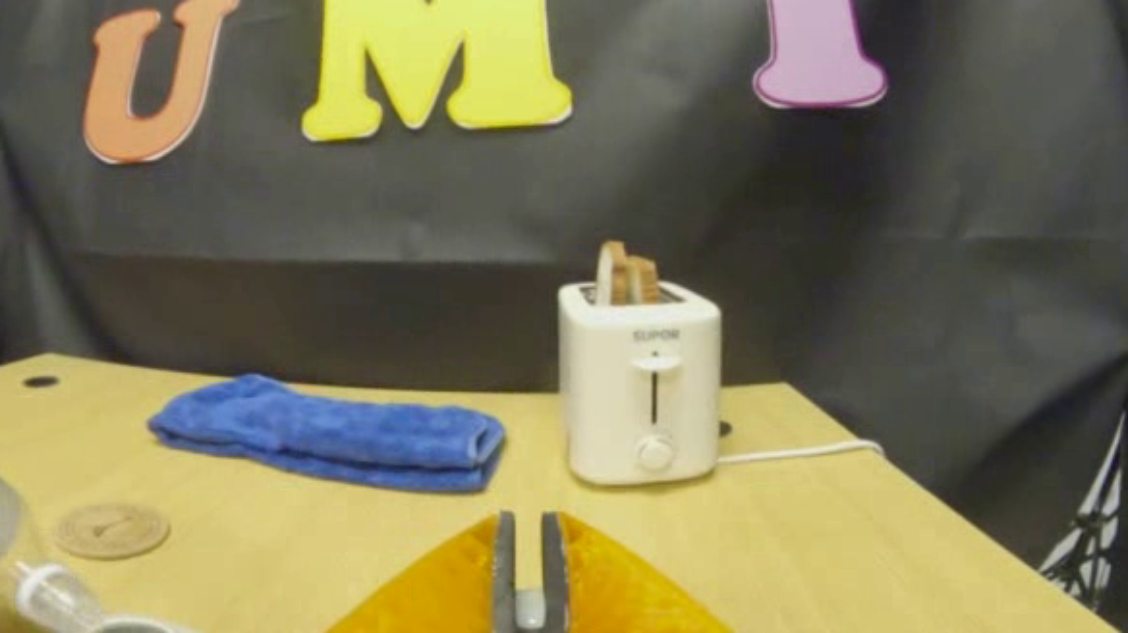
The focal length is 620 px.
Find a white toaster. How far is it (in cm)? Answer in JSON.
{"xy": [640, 350], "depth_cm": 46.1}
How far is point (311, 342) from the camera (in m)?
0.758
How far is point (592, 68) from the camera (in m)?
0.705
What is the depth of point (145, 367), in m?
0.806
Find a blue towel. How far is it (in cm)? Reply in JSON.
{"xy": [366, 442], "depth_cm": 50.2}
